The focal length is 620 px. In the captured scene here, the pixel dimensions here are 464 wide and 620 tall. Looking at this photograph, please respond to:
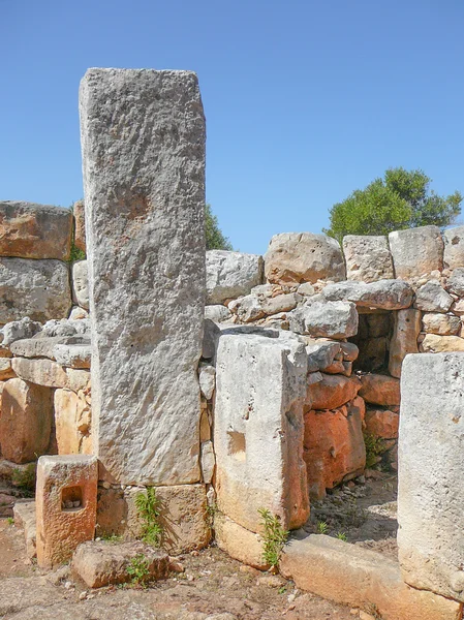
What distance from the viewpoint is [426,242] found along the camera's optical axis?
7184 millimetres

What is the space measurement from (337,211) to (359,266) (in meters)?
14.5

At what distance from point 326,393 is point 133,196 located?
2.77 meters

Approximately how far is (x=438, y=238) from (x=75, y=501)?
499 centimetres

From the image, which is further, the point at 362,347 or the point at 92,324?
the point at 362,347

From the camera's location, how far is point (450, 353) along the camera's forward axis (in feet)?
10.6

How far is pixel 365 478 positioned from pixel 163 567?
301 cm

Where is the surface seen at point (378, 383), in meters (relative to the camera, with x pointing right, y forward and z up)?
(1.70, 7.22, -0.85)

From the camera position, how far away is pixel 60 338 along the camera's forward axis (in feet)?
19.0

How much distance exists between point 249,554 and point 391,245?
4.34 meters

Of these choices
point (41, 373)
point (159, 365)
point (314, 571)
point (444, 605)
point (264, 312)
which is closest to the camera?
point (444, 605)

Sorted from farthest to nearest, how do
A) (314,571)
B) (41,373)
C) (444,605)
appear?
1. (41,373)
2. (314,571)
3. (444,605)

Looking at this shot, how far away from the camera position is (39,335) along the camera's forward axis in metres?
6.58

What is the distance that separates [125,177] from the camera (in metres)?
4.45

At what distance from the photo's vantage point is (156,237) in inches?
178

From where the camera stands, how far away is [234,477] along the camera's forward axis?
4.41m

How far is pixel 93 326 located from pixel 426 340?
4079 millimetres

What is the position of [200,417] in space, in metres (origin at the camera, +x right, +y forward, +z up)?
(-0.23, 4.71, -0.81)

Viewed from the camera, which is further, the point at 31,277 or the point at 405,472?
the point at 31,277

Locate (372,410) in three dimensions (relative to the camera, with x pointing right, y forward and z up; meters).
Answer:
(1.62, 7.20, -1.16)

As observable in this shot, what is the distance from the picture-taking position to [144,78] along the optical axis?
4.47 metres

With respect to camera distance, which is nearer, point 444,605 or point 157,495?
point 444,605

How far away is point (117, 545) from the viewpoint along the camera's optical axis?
4320 mm
